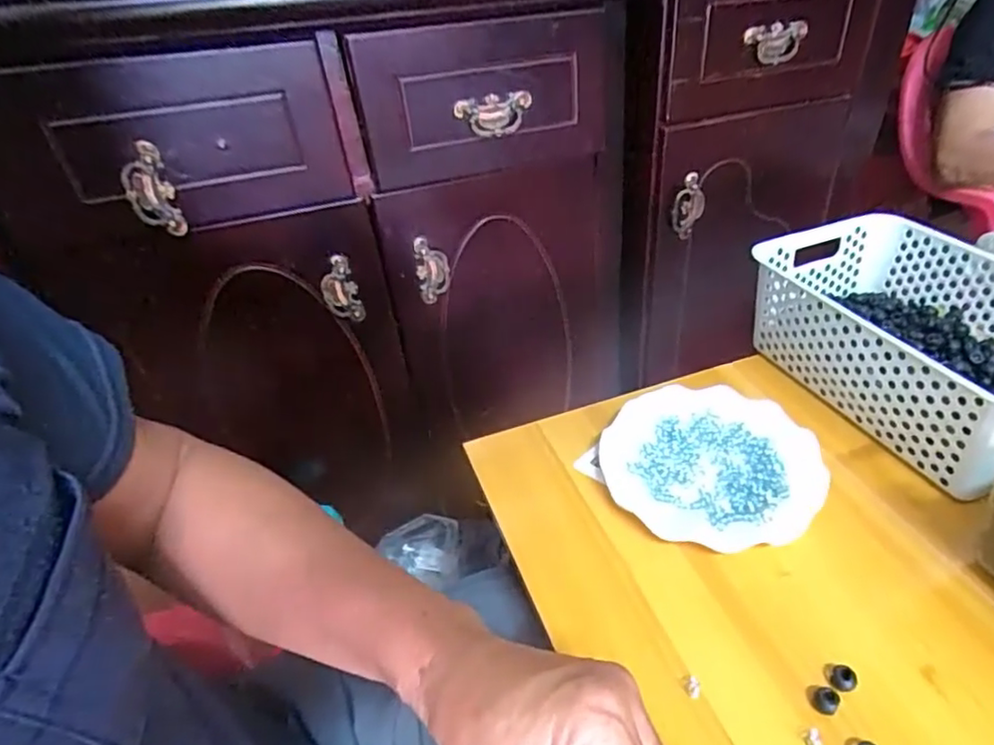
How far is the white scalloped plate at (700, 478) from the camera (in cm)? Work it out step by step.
Opposite edges: (599, 469), (827, 469)
Real size ~ 19.9 cm
Apparent size = 827 - 599 = 228 px
Focal length ~ 620 px
Depth = focal length * real size / apparent size = 620 * 19.9 / 228 = 54.1 cm
